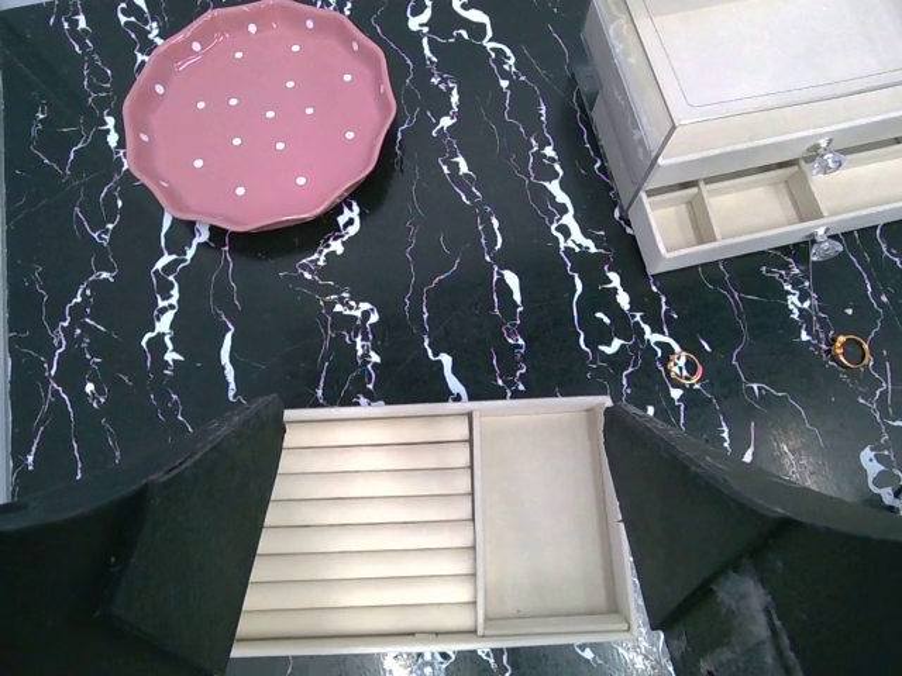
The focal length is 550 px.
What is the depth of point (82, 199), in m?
0.402
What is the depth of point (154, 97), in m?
0.408
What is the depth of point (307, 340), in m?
0.369
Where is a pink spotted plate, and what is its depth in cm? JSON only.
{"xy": [261, 109], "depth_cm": 40.9}
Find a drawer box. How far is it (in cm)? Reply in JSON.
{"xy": [430, 527], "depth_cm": 32.2}
